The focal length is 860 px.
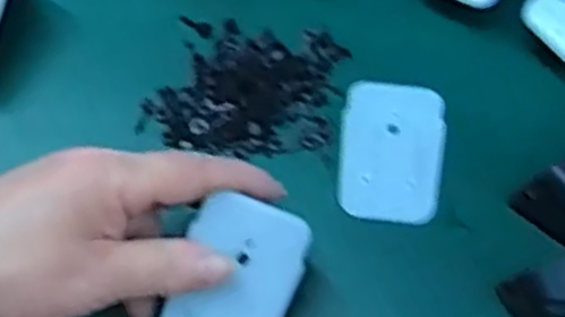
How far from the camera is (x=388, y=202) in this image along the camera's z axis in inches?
15.27

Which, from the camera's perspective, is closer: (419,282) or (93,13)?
(419,282)

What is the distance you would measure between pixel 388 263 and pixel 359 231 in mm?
19

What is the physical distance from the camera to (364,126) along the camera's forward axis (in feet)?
1.335

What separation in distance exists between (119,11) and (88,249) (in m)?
0.175

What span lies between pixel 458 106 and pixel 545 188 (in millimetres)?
65

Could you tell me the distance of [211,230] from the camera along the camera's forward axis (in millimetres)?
338

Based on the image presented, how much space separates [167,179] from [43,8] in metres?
0.166

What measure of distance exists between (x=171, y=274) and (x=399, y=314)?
0.109 m

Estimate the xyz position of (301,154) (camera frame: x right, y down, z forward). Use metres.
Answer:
(0.009, -0.002, 0.401)

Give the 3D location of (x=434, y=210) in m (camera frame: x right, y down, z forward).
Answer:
(0.069, 0.023, 0.386)

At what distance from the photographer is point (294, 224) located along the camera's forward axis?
0.339 meters

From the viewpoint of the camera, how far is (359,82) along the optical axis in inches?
16.43

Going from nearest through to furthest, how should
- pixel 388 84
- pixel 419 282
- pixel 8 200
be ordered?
1. pixel 8 200
2. pixel 419 282
3. pixel 388 84

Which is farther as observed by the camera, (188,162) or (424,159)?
(424,159)

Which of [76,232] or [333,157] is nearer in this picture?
[76,232]

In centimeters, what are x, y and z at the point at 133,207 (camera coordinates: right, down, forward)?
(-5.5, 1.8, 32.3)

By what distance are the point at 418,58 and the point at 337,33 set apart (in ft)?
0.137

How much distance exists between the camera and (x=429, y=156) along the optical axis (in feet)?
1.310

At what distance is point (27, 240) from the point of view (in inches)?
11.73

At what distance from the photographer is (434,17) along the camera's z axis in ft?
1.430

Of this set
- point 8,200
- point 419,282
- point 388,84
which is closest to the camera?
point 8,200

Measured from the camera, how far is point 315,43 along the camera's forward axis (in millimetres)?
425
